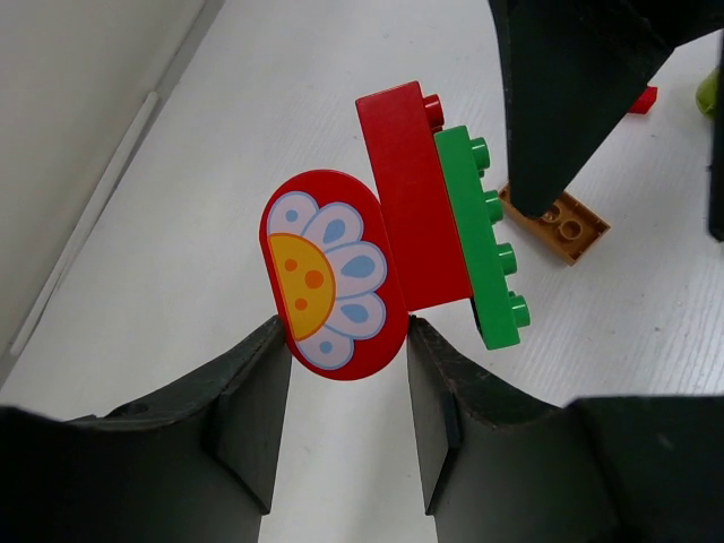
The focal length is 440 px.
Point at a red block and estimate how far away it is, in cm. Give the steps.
Position in the image: (401, 121)
Edges: (394, 89), (446, 302)
Apparent size = √((446 - 394)² + (302 - 89)²) = 219 px
Actual size ≈ 6.2 cm
Distance from the camera = focal length × actual size / apparent size = 440 × 6.2 / 219 = 12.5 cm
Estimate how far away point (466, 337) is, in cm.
27.8
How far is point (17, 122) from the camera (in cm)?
29.6
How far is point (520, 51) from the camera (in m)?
0.15
